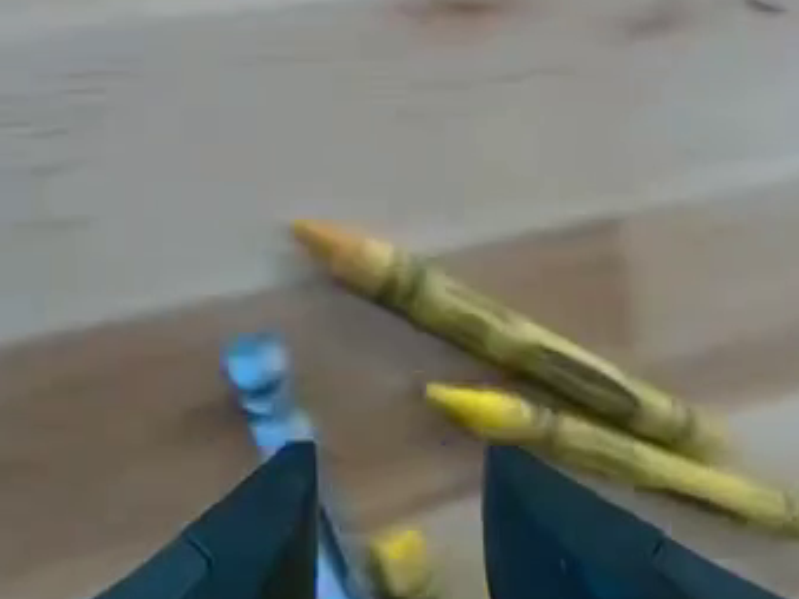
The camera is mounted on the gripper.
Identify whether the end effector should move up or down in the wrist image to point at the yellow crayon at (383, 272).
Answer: up
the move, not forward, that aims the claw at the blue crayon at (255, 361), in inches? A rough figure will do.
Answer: left 1 inch, up 0 inches
